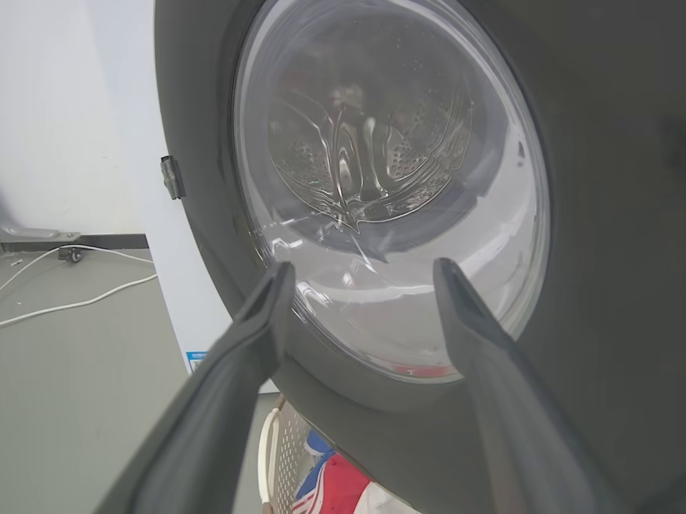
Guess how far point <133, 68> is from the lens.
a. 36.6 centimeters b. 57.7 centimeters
a
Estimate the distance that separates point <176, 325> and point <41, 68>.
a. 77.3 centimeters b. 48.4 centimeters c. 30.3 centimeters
a
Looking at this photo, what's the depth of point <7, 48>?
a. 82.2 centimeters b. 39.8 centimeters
a
